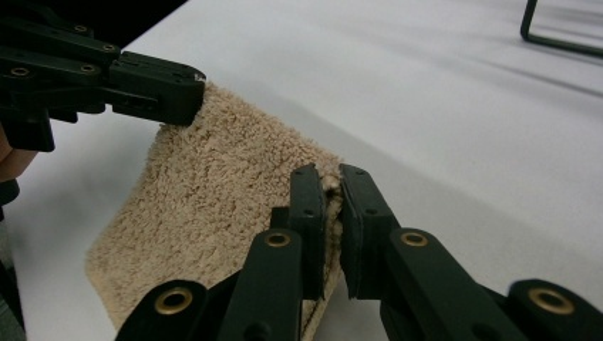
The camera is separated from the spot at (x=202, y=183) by 0.149 m.
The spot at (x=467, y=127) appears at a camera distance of 0.163 m.
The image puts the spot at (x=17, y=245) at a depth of 0.223 m.
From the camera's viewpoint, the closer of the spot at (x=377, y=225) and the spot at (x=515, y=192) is the spot at (x=377, y=225).
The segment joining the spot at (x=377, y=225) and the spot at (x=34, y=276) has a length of 0.237 m.
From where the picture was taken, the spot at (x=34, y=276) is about 0.201 m away.
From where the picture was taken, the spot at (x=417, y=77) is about 0.192 m away.
